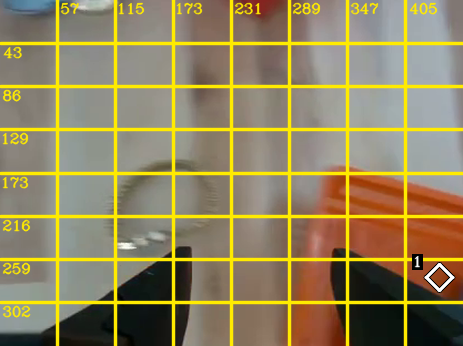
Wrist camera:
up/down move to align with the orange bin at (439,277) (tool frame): Down by 7 cm
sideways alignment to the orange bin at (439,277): Right by 12 cm
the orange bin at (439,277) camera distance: 22 cm
